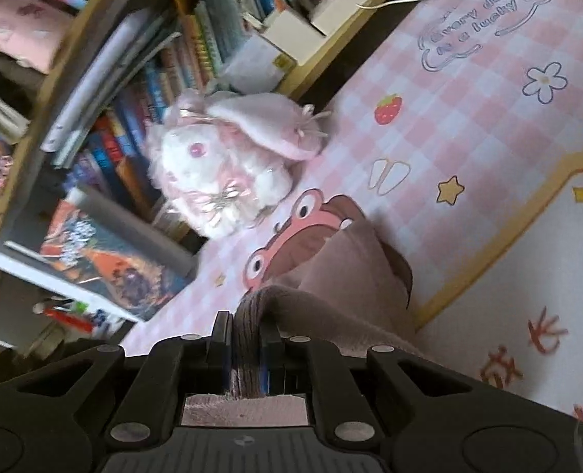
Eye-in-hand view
How much greater is the camera distance to the spot at pixel (255, 188) than to the spot at pixel (342, 270), in meters? Answer in JSON.
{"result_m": 0.148}
Would you say the white-pink plush toy seen at (224, 162) lies more than 1 meter from where the camera is? Answer in JSON.
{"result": false}
camera-to-spot at pixel (52, 101) minus camera-to-spot at pixel (2, 41), in meters? Answer in JSON.
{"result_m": 0.094}
